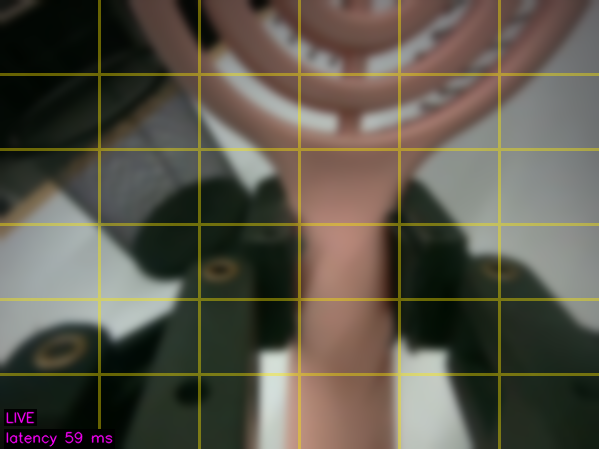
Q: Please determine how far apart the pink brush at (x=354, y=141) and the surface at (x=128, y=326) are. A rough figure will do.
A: 7 inches
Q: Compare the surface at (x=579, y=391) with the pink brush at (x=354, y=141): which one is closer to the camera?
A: the surface at (x=579, y=391)
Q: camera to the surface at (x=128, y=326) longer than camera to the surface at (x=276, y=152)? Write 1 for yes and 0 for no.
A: 1
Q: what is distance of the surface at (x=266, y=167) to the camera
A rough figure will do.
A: 11 inches
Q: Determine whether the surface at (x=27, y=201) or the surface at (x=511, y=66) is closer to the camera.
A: the surface at (x=511, y=66)
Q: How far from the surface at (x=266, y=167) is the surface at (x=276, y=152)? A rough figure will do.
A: 8 inches
